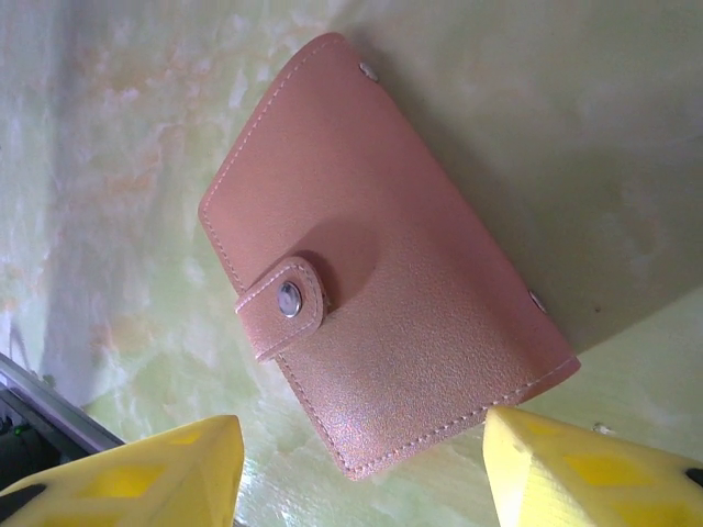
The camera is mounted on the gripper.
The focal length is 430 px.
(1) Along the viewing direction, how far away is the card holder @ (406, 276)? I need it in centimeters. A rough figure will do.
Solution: around 10 cm
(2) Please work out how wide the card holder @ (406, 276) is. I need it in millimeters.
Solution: around 104 mm
